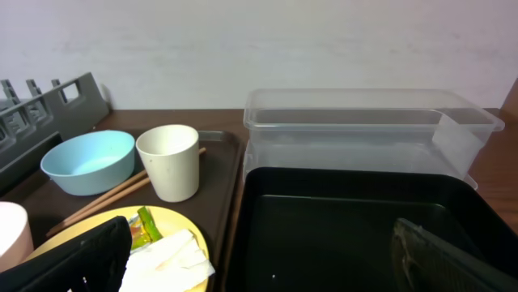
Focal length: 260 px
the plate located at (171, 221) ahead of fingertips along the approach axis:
17.0 cm
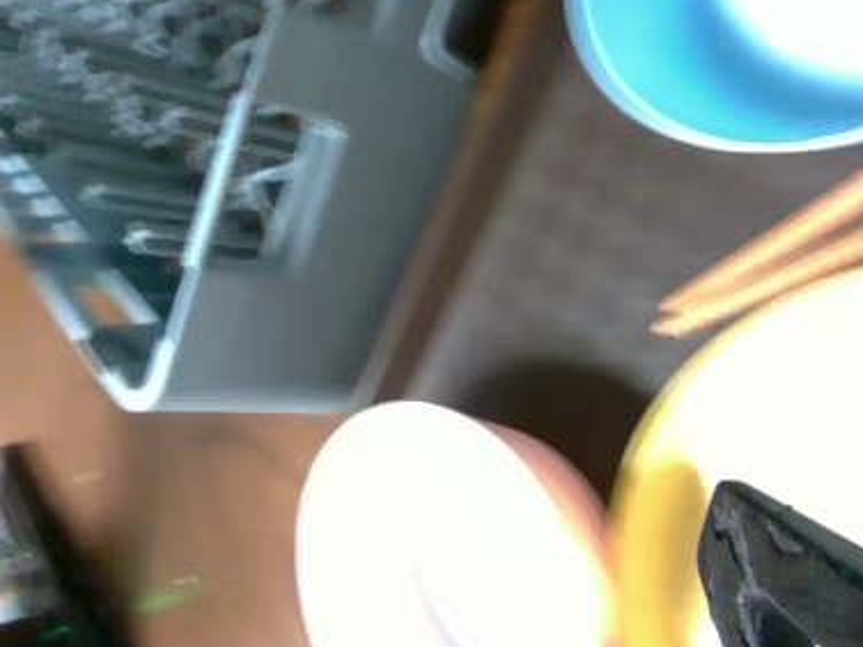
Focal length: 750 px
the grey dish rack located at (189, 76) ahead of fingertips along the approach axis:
37.4 cm
